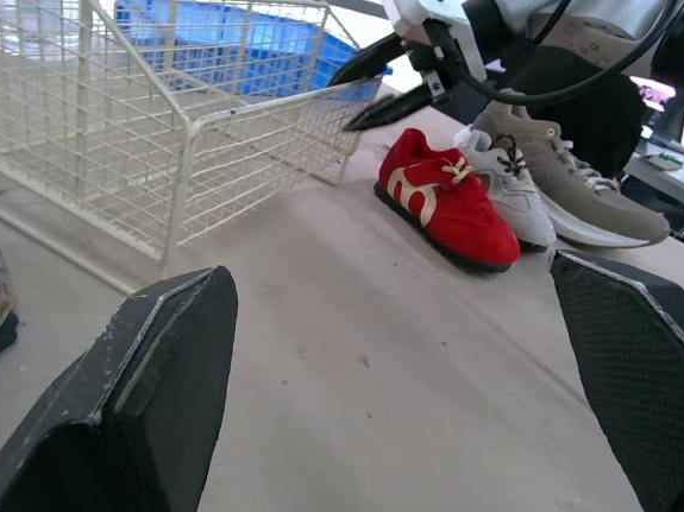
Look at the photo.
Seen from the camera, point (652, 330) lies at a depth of 6.8 centimetres.
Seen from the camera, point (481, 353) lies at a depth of 30.6 centimetres.
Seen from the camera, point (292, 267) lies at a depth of 32.0 centimetres.
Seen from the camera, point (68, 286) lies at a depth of 24.4 centimetres.
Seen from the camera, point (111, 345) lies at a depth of 6.5 centimetres.
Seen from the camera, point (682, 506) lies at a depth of 6.4 centimetres.
